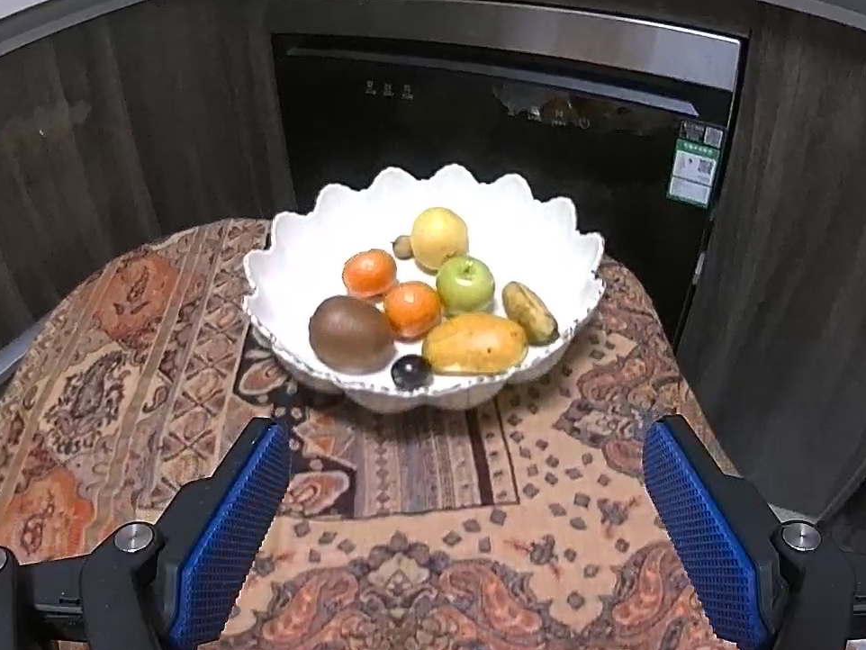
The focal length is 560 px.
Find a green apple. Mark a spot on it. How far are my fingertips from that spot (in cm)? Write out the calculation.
Where the fingertips would meet: pixel (469, 425), depth ≈ 12.9 cm
Green apple: pixel (464, 280), depth ≈ 43.4 cm
Ahead = object depth - fingertip depth = 43.4 - 12.9 = 30.5 cm
Right of the fingertips ≈ -0.1 cm
Down from the fingertips ≈ -3.0 cm
Distance = √(ahead² + right² + down²) = √(30.5² + (-0.1)² + (-3.0)²) = 30.6 cm
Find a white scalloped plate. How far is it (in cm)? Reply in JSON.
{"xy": [529, 239], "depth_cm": 50.2}
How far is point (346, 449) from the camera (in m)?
0.363
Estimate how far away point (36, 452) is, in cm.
33.2
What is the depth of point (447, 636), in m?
0.255
